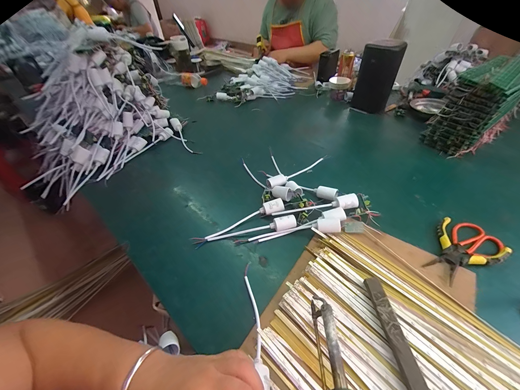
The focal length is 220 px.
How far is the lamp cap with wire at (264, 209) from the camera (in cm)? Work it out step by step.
Endpoints: (192, 240), (283, 202)
True size ≈ 21.0 cm
Apparent size = √((283 − 192)² + (240 − 202)²) = 99 px
Distance = focal length × true size / apparent size = 220 × 21.0 / 99 = 46.7 cm
